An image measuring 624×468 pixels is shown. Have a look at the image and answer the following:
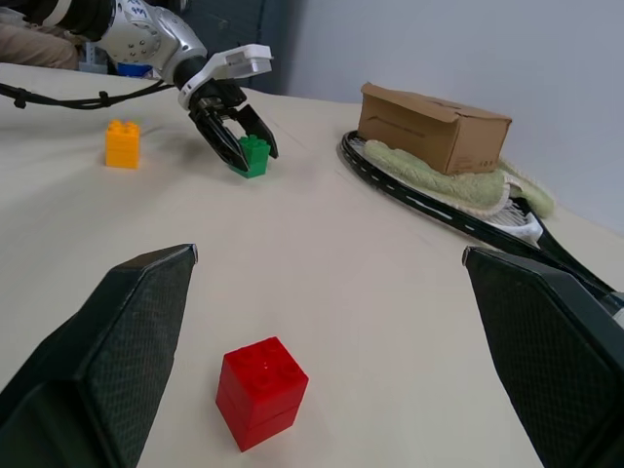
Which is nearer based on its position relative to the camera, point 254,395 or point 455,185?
point 254,395

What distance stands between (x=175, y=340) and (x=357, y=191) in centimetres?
41.7

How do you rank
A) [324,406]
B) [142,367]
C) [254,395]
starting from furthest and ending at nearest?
[324,406], [254,395], [142,367]

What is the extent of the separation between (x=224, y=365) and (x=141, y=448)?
0.353ft

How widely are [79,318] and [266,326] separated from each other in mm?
191

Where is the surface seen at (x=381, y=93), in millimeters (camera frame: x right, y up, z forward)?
(112, 208, 574)

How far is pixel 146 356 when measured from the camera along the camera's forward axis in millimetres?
70

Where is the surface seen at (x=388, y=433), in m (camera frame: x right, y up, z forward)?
(0.043, -0.105, 0.198)

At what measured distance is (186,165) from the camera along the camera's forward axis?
42.2cm

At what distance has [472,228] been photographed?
435 millimetres

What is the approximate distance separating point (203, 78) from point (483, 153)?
0.411 m

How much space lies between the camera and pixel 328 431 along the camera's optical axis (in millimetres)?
193

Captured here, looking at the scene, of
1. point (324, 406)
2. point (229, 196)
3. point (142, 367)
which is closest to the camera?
point (142, 367)

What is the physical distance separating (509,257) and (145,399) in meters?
0.080

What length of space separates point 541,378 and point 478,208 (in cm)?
45.4

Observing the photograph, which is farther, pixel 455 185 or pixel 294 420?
pixel 455 185

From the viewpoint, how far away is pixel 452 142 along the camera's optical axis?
1.711 feet

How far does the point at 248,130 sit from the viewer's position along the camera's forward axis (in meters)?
0.450

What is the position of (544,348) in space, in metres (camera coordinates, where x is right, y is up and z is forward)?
(0.042, -0.021, 0.067)

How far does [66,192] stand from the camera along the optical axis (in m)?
0.326

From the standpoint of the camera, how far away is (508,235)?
425 mm

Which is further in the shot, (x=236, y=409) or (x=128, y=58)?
(x=128, y=58)

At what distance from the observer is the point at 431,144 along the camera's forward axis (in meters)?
0.539
